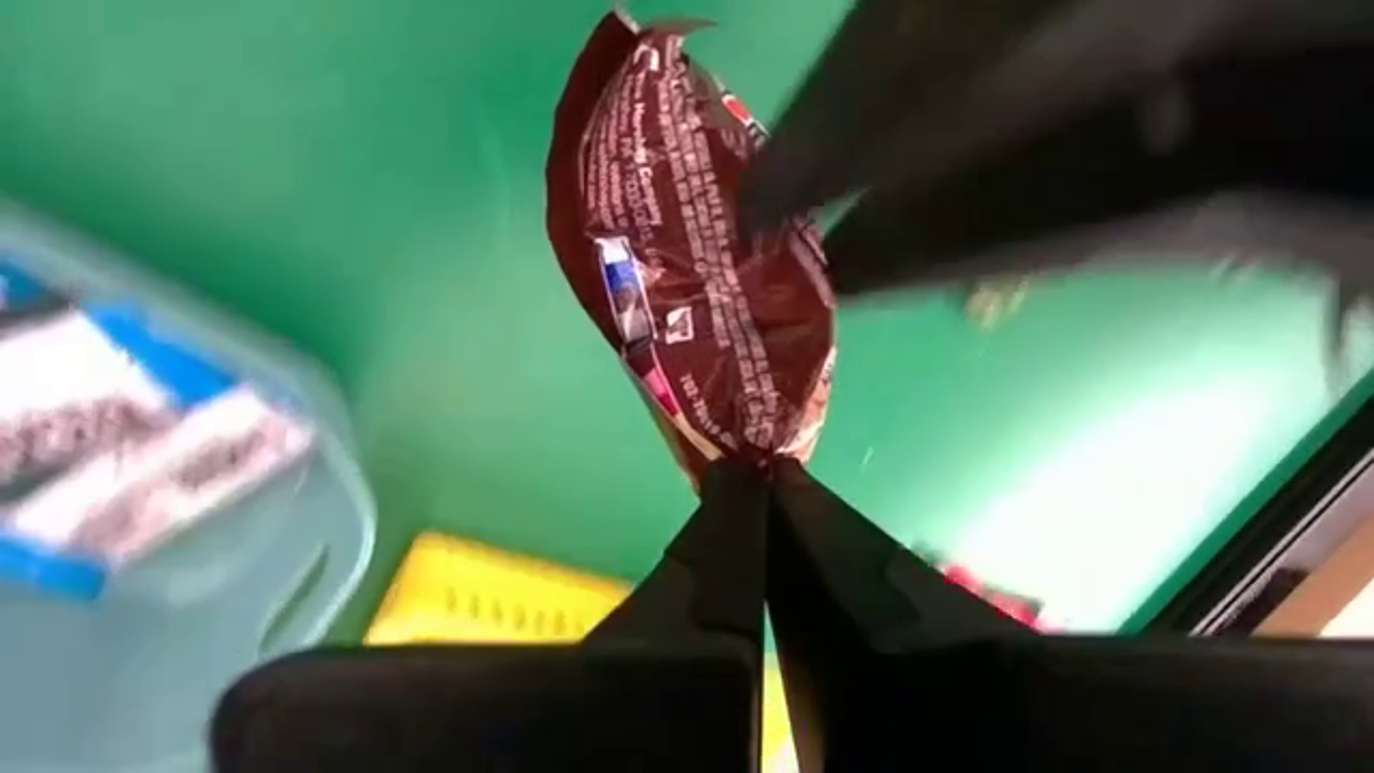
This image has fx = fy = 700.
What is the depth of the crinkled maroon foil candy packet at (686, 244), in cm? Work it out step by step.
True size ≈ 7.6 cm
Endpoints: (584, 53), (800, 458)
Apparent size = √((800 - 584)² + (458 - 53)²) = 459 px
Distance = focal length · true size / apparent size = 700 · 7.6 / 459 = 11.6 cm
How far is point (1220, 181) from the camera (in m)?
0.09
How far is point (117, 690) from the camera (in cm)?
17.3
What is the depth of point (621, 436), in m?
0.24
